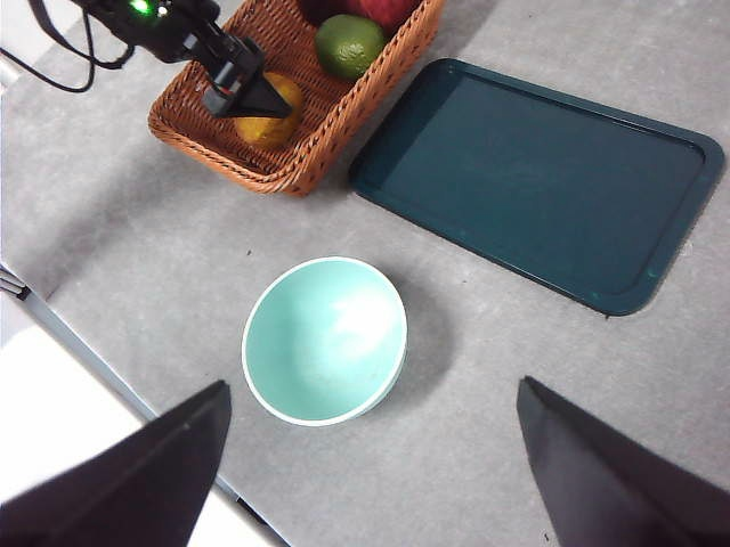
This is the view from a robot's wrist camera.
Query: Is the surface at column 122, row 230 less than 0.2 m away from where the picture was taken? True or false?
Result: false
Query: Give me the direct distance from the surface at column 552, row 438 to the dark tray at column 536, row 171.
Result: Looks like 0.351 m.
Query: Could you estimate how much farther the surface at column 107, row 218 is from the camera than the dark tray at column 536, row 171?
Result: Close to 0.115 m.
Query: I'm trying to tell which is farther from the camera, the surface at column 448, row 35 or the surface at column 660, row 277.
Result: Probably the surface at column 448, row 35.
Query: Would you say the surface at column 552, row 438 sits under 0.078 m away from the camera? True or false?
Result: false
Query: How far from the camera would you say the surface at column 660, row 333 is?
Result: That's 0.347 m.
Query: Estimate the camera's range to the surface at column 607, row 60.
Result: Roughly 0.450 m from the viewpoint.
